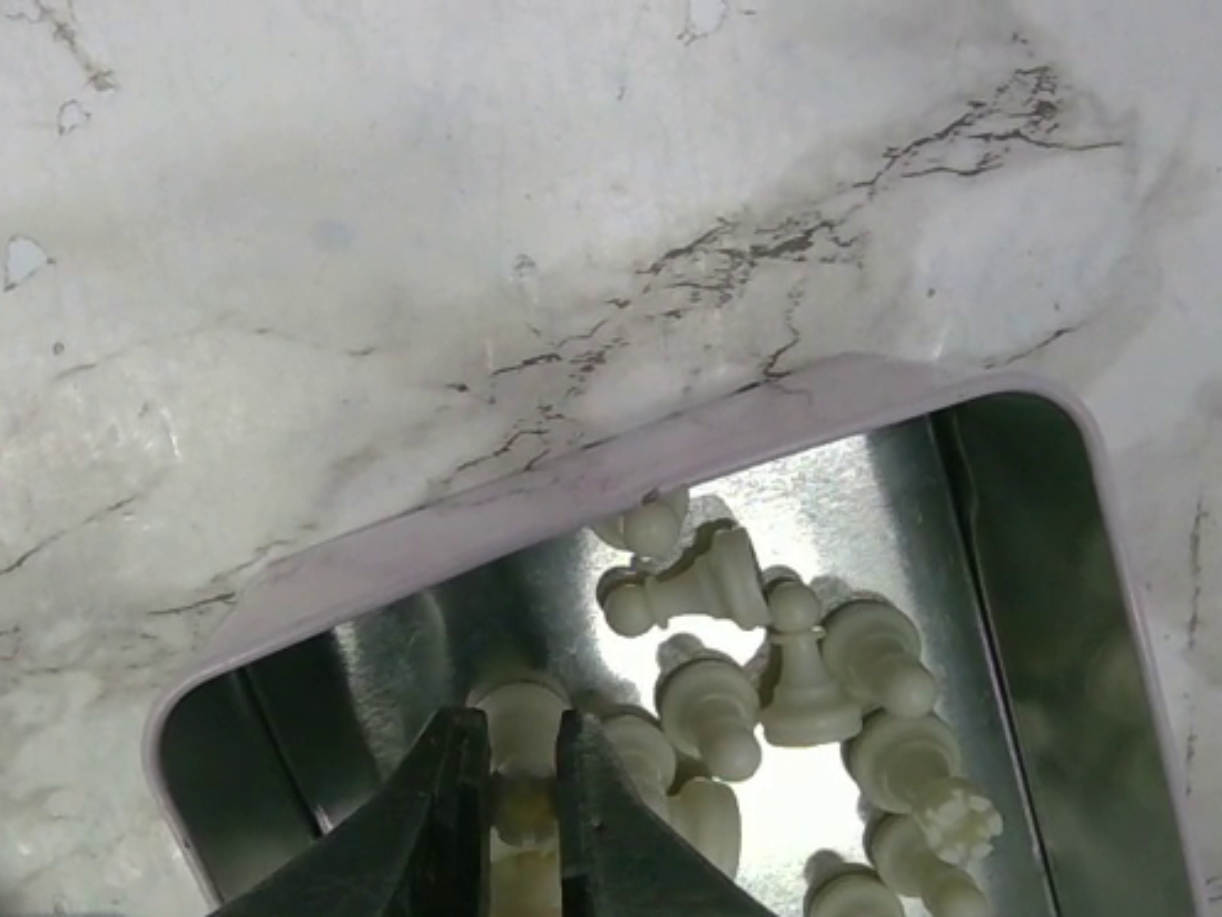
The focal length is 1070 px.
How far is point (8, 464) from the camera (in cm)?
15.9
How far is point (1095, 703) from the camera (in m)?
0.15
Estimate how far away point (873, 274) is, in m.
0.16
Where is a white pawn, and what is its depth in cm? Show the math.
Location: (806, 716)
Edges: (810, 590), (810, 745)
Span in pixels = 745 - 590 = 155 px
Physical span: about 2.4 cm
Depth = focal length * physical span / span in pixels = 1070 * 2.4 / 155 = 16.6 cm
